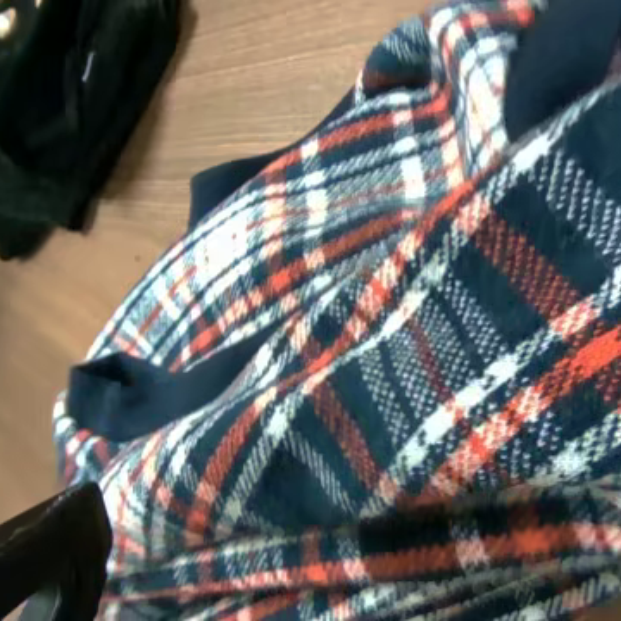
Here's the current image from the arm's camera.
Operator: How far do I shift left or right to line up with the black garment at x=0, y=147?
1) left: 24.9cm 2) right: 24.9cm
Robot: 1) left: 24.9cm
